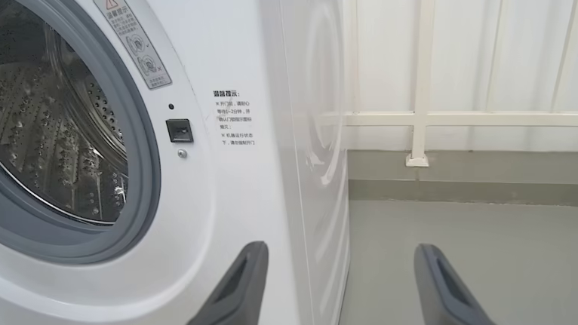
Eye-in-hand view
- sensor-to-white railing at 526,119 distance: 100.5 cm.
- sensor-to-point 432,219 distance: 98.5 cm.
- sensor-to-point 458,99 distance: 108.6 cm.
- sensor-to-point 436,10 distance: 101.8 cm.
